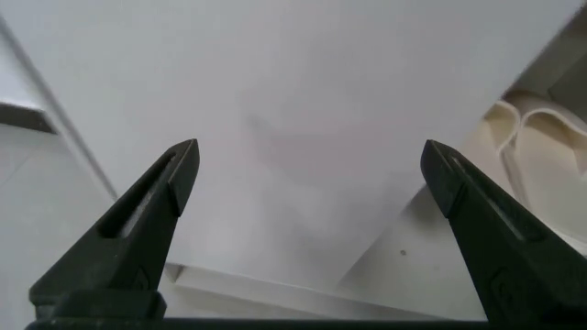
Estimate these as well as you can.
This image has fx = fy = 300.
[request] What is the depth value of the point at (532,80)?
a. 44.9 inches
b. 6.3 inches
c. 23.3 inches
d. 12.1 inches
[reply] d.
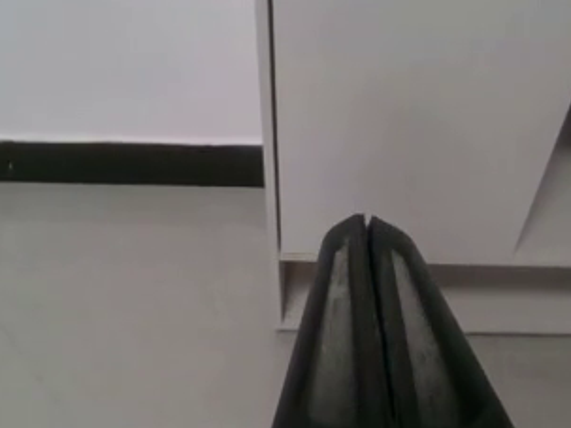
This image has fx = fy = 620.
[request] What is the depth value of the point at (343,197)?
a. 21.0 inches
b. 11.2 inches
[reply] a.
